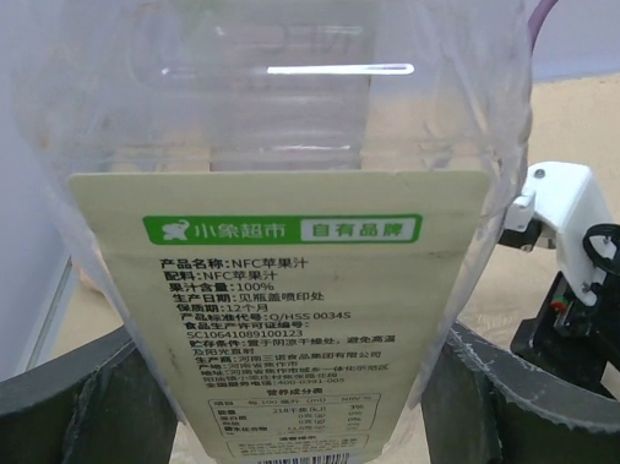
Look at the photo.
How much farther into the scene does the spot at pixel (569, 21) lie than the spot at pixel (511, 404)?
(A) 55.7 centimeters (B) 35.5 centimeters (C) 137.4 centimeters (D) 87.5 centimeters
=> A
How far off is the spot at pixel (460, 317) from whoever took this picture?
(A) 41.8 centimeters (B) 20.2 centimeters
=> A
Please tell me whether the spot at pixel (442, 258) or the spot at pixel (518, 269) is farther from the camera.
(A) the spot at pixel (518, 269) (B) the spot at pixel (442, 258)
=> A
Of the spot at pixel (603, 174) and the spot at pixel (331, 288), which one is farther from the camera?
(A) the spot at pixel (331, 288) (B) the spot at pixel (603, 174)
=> B
